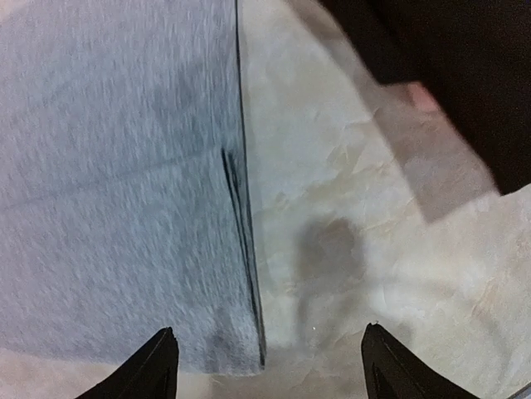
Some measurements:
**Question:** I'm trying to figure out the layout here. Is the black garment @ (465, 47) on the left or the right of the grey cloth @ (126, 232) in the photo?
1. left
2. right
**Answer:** 2

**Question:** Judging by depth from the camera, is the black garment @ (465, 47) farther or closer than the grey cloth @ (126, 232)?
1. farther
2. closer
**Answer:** 2

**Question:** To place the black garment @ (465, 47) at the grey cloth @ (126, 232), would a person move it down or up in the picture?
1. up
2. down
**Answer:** 2

